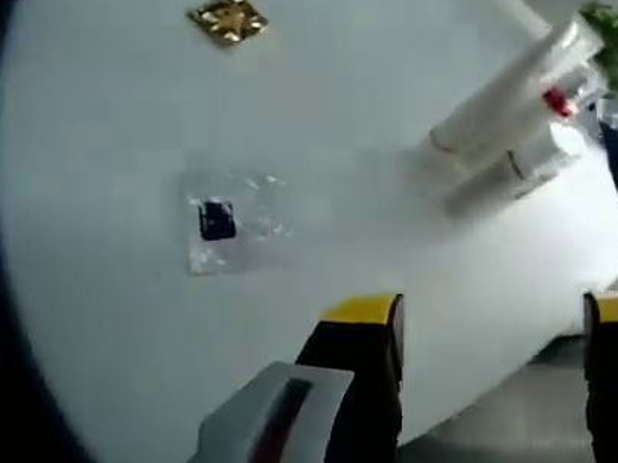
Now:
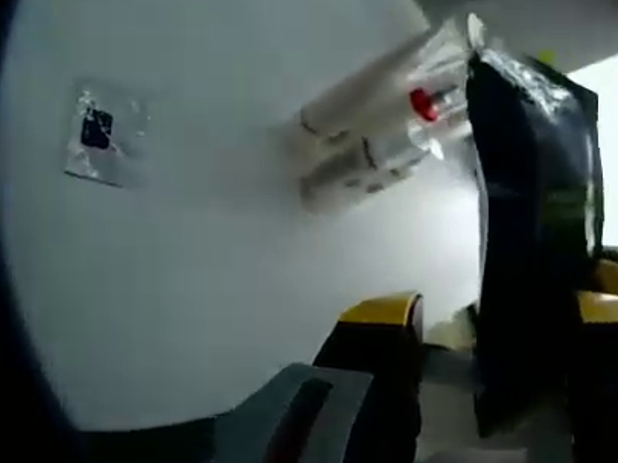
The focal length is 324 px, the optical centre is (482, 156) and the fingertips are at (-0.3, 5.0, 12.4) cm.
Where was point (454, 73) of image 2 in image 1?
[584, 68]
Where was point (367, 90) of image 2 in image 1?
[499, 103]
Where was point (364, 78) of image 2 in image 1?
[493, 92]
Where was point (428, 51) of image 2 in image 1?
[554, 57]
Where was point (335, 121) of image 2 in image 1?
[471, 136]
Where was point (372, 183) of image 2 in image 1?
[521, 190]
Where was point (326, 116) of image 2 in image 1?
[460, 135]
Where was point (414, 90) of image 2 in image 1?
[547, 91]
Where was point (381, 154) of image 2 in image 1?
[528, 164]
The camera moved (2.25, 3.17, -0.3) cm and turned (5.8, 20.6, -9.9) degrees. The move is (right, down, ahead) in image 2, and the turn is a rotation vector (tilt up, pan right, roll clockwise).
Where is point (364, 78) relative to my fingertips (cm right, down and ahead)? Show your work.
In image 1: (493, 92)
Lens distortion: too large to triangulate
Estimated depth ≈ 23.9 cm
Right of the camera ≈ -9.3 cm
Down from the camera ≈ -6.2 cm
From the fingertips = (right, down, depth) − fingertips = (-9.3, -6.2, 23.9) − (-0.3, 5.0, 12.4) = (-9.0, -11.2, 11.5) cm
Between the fingers? no
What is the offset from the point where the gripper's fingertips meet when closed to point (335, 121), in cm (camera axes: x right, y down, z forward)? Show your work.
In image 1: (471, 136)
Lens distortion: too large to triangulate
Estimated depth ≈ 25.6 cm
Right of the camera ≈ -12.6 cm
Down from the camera ≈ -3.0 cm
From the fingertips = (right, down, depth) − fingertips = (-12.6, -3.0, 25.6) − (-0.3, 5.0, 12.4) = (-12.3, -8.0, 13.2) cm
Between the fingers? no
